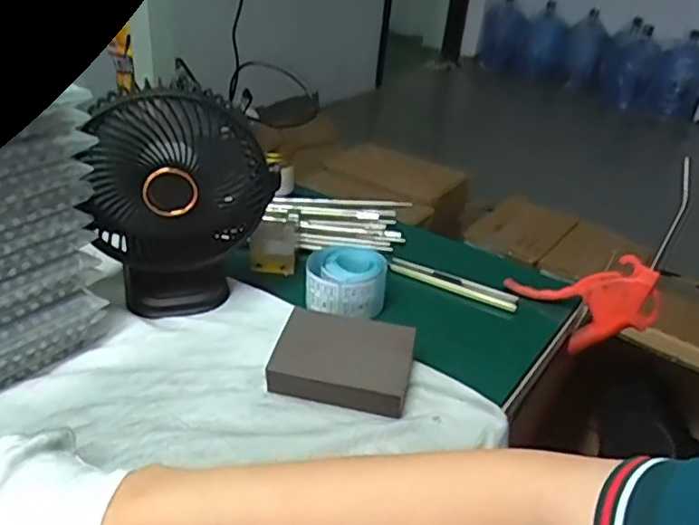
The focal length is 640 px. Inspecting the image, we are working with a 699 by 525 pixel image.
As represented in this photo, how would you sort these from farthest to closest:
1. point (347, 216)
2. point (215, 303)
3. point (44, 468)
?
point (347, 216) > point (215, 303) > point (44, 468)

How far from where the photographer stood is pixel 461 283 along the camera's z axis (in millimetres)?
588

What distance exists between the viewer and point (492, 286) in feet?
1.923

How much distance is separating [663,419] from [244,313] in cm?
48.3

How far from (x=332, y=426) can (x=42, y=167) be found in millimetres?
253

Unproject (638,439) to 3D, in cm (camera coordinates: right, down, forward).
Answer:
(33.5, 20.5, 73.7)

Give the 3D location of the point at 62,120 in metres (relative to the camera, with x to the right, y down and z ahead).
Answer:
(-0.184, -0.091, 0.407)

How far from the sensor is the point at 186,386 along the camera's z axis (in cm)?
46.1

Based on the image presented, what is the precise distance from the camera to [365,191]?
5.309 feet

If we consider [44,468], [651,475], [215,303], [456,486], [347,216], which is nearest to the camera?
[651,475]

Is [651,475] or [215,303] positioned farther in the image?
[215,303]

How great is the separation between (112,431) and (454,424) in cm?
23.2

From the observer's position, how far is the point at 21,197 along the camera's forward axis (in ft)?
1.316

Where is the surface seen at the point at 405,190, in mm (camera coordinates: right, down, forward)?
(137, -177, 1560)

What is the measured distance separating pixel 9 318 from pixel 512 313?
0.399m

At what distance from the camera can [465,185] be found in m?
1.493

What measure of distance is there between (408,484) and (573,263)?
1.215m

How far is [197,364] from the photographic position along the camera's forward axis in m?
0.480

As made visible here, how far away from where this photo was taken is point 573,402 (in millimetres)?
740

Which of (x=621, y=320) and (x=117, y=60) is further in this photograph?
(x=117, y=60)

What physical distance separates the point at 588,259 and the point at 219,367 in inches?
43.51

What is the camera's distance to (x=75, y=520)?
1.014 ft

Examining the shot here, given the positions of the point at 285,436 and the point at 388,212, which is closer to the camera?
the point at 285,436
